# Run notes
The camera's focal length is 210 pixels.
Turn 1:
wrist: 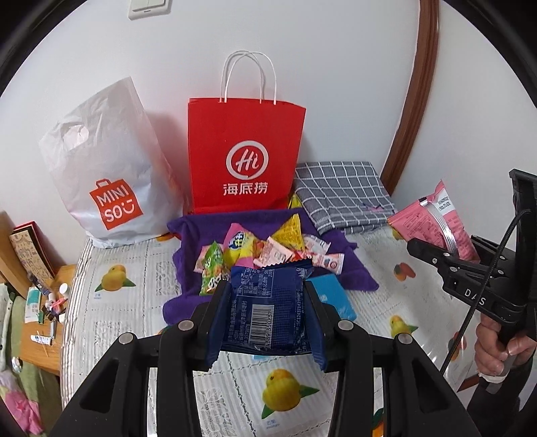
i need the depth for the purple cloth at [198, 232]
That's 424 mm.
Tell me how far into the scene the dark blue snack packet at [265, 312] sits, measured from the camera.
Estimated at 99 mm.
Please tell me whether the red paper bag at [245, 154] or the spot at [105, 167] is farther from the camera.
The red paper bag at [245, 154], it's more distant.
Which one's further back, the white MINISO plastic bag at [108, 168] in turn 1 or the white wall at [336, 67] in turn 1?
The white wall is further.
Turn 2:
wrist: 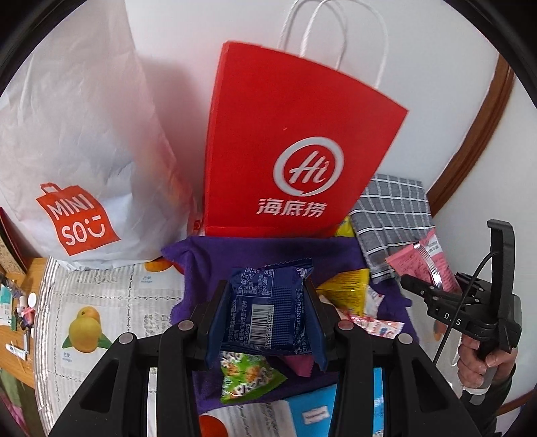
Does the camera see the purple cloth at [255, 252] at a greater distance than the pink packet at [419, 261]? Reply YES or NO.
YES.
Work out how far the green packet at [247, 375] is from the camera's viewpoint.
The green packet at [247, 375] sits about 154 mm away.
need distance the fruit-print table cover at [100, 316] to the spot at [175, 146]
Around 261 mm.
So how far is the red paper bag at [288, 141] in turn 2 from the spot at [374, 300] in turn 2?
I'd say 272 mm.
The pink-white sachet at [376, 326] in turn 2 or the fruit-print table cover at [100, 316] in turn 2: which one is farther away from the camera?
The pink-white sachet is farther.
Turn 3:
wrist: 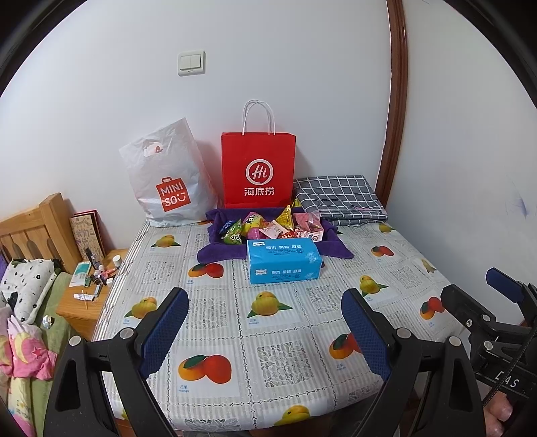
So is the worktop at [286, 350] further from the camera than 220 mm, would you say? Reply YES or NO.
YES.
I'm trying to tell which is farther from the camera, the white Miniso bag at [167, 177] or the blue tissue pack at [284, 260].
Farther: the white Miniso bag
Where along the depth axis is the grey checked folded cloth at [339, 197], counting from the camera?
It's about 732 mm away.
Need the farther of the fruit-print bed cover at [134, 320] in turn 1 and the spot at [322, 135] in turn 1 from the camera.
Farther: the spot at [322, 135] in turn 1
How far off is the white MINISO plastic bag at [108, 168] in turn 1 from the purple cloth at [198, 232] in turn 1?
approx 231 mm
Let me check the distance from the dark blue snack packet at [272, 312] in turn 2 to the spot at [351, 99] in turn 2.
Just about 206 mm.
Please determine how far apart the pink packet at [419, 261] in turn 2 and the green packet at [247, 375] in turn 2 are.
227 mm or so.
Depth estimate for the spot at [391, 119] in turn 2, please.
It's roughly 188 mm from the lens.
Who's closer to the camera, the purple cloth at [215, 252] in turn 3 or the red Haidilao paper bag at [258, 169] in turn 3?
The purple cloth is closer to the camera.
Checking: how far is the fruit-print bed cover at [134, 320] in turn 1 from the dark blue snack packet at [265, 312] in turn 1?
Roughly 285 mm in a straight line.
